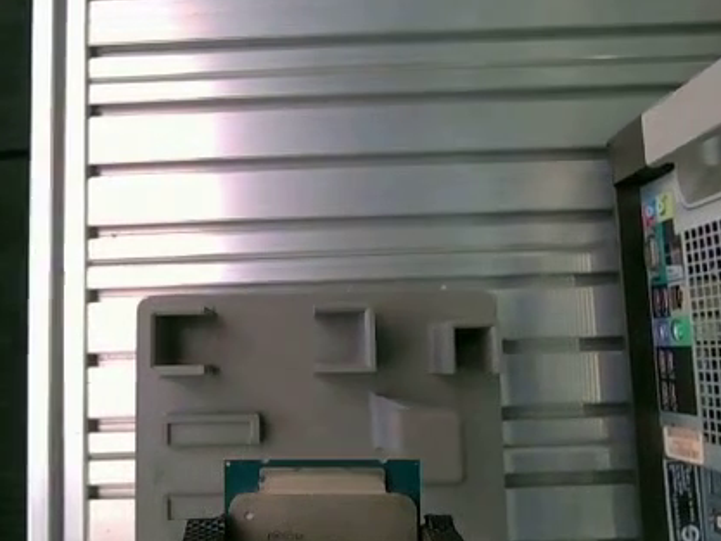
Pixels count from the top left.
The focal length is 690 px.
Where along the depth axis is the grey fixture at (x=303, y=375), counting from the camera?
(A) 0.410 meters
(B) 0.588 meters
A
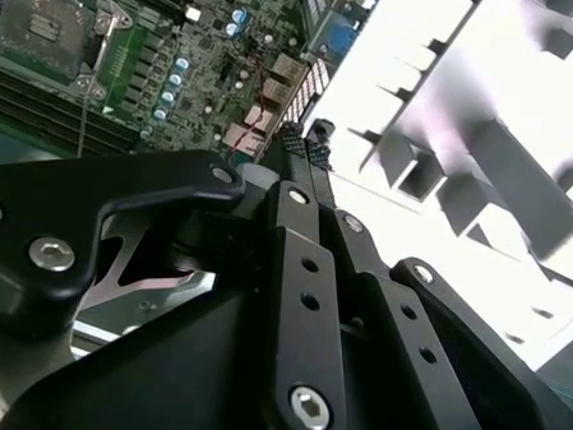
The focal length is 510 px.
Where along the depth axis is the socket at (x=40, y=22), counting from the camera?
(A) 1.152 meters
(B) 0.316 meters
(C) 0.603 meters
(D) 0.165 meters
B
